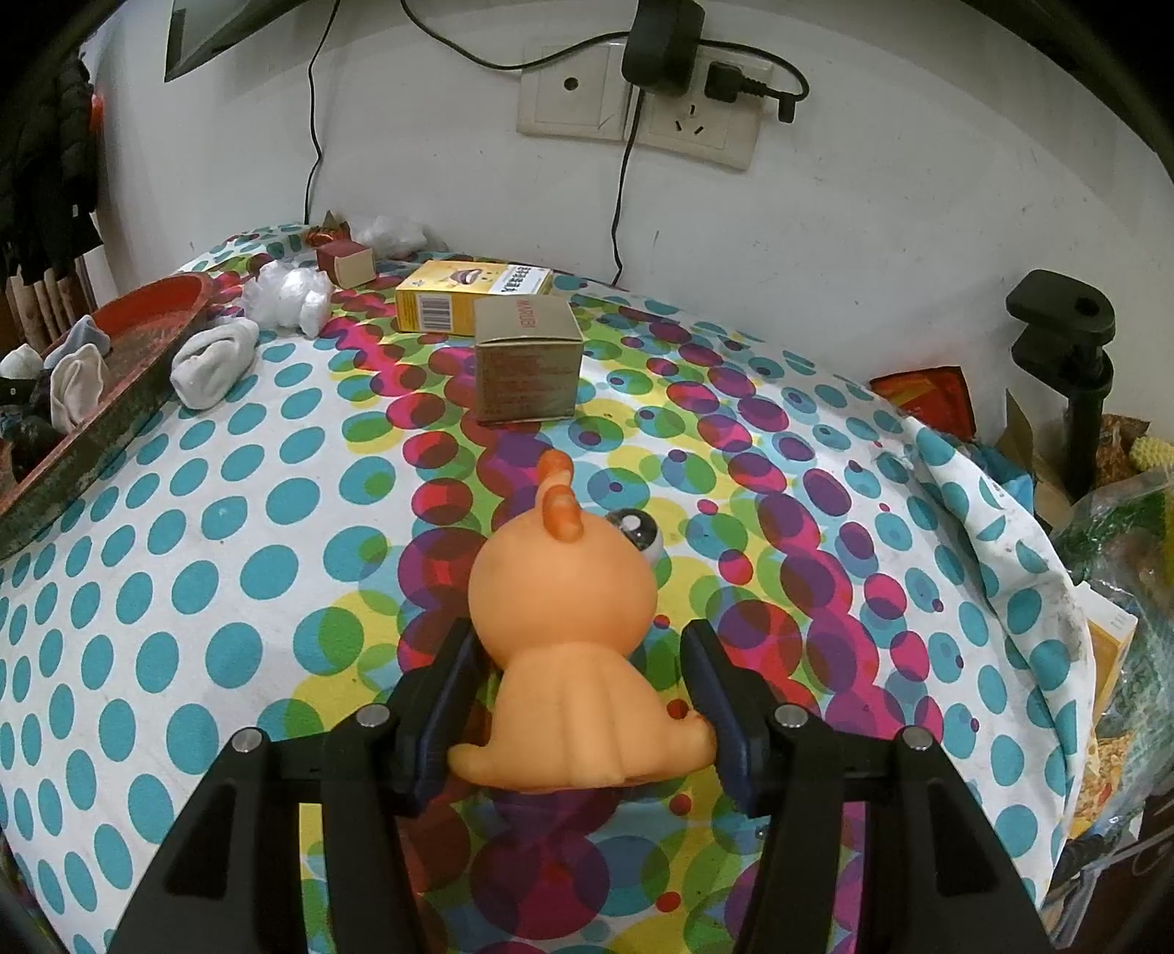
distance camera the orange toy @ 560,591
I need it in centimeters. 9.2 cm
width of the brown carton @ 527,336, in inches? 1.7 in
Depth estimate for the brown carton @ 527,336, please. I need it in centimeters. 16.6 cm
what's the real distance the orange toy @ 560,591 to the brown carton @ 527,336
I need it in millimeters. 113 mm
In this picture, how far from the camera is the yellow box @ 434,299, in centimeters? 22.8 cm
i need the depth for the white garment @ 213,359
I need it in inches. 6.9 in
